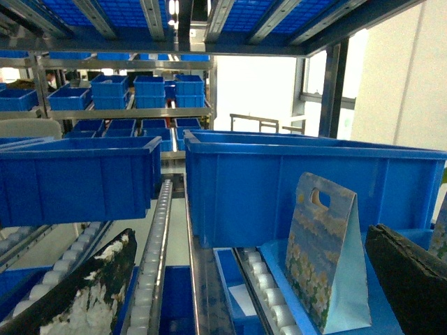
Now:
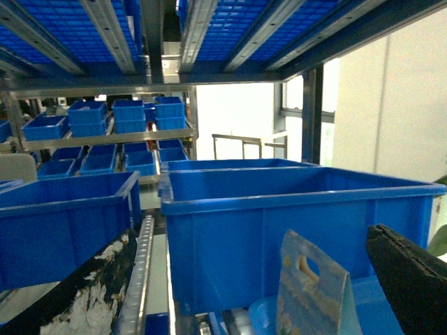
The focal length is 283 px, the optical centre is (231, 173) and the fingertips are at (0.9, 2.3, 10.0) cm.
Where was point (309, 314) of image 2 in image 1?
[317, 238]
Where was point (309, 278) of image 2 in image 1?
[320, 208]
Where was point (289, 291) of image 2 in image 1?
[301, 224]
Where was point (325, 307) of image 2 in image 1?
[332, 227]
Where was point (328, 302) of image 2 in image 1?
[336, 222]
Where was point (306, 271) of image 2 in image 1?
[318, 204]
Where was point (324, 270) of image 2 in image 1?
[335, 196]
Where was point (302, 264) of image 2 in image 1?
[315, 199]
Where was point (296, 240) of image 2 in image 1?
[311, 178]
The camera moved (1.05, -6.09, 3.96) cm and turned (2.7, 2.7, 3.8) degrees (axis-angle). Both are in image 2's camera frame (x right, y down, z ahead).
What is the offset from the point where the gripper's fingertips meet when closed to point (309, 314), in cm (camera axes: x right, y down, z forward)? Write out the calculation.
Same point in image 1: (317, 238)
Lens distortion: small
Corrected for the turn = (317, 238) rotated by (-2.7, -2.7, -3.8) degrees = (308, 246)
Shift in y = 246 - 314 = -68 px
Pixels from centre = 246 - 173 = 73 px
Depth = (focal length * move down - pixels from centre * move ahead) / shift = (283 * (-6.09) - 73 * 3.96) / (-68) = (-1723.47 - 289.08) / (-68) = -2012.55 / (-68) = 29.6 cm
Right of the camera ≈ 8.2 cm
Down from the camera ≈ 14.9 cm
Offset = (right, down, depth) - fingertips = (8.2, 14.9, 29.6) - (0.9, 2.3, 10.0) = (7.3, 12.6, 19.6) cm
Between the fingers? no
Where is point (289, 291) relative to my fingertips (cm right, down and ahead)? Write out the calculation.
Same point in image 1: (301, 224)
Lens distortion: small
Corrected for the turn = (301, 224) rotated by (-2.7, -2.7, -3.8) degrees = (291, 233)
Shift in y = 233 - 291 = -58 px
Pixels from centre = 233 - 173 = 60 px
Depth = (focal length * move down - pixels from centre * move ahead) / shift = (283 * (-6.09) - 60 * 3.96) / (-58) = (-1723.47 - 237.6) / (-58) = -1961.07 / (-58) = 33.8 cm
Right of the camera = (x - centre x) * depth / focal length = (289 - 231) * 33.8 / 283 = 6.9 cm
Down from the camera = (y - centre y) * depth / focal length = (291 - 173) * 33.8 / 283 = 14.1 cm
Offset = (right, down, depth) - fingertips = (6.9, 14.1, 33.8) - (0.9, 2.3, 10.0) = (6.0, 11.8, 23.8) cm
Between the fingers? no
